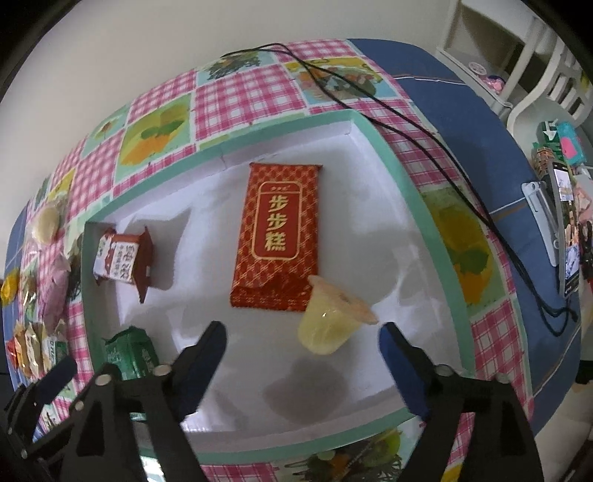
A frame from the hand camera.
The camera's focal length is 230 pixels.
The camera's distance to the point at [210, 214] comes out to 7.0 inches.
Looking through the camera, the point at [386, 413] is about 5.1 inches away.
A straight line from the point at [386, 413] to the point at [338, 409] would be 1.4 inches long.
The distance between the lens and the point at [321, 381] is 5.6 inches.
The point at [321, 381] lies at a distance from the point at [127, 306] of about 7.0 inches.
